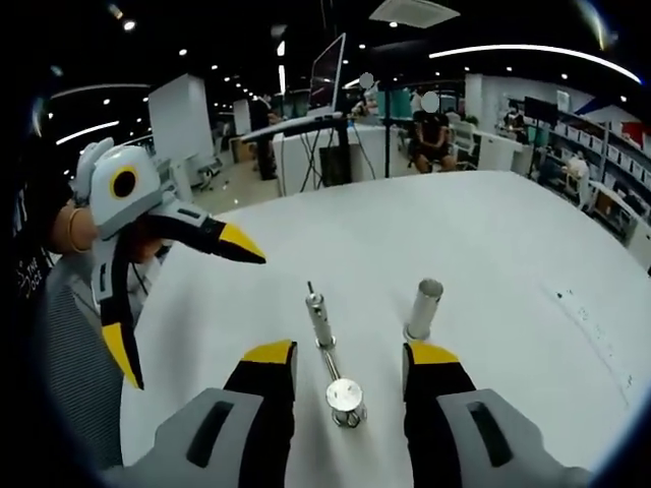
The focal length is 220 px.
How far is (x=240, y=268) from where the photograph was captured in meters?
0.288

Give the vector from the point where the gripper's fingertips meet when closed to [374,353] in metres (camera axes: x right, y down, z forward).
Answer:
(0.028, 0.033, 0.049)

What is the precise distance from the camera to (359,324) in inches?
7.95

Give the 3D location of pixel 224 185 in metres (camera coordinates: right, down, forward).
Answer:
(-2.061, -1.119, 3.348)

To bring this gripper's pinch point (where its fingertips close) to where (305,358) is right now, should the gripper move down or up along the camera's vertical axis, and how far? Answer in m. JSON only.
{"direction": "down", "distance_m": 0.039}

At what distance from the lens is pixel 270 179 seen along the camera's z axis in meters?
3.312

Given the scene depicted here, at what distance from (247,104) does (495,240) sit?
17.888 feet

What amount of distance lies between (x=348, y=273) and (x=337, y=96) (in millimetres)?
453

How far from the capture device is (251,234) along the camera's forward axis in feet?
1.193

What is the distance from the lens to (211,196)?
9.700ft

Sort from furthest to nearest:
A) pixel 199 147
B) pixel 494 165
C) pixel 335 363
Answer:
pixel 199 147 > pixel 494 165 > pixel 335 363

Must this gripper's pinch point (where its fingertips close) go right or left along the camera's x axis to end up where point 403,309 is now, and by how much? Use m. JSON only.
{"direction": "right", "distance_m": 0.063}

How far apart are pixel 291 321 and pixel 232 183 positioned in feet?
12.607

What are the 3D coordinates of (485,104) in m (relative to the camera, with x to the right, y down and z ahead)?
(3.608, -3.547, 3.461)

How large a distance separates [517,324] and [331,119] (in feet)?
1.780

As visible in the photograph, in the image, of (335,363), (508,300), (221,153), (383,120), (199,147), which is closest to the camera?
(335,363)

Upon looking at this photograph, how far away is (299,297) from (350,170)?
0.641m

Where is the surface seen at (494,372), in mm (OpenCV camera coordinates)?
(142, 114, 132)

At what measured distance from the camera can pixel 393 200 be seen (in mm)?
428

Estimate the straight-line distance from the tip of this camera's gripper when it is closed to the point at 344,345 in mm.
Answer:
66

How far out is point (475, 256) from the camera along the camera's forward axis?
0.265 m

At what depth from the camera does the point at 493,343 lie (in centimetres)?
15.7

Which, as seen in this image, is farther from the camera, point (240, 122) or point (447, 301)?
point (240, 122)

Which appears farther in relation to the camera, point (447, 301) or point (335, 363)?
point (447, 301)

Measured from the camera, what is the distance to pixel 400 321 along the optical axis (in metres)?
0.200

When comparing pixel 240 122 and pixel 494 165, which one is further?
pixel 240 122

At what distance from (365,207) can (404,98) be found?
4.973ft
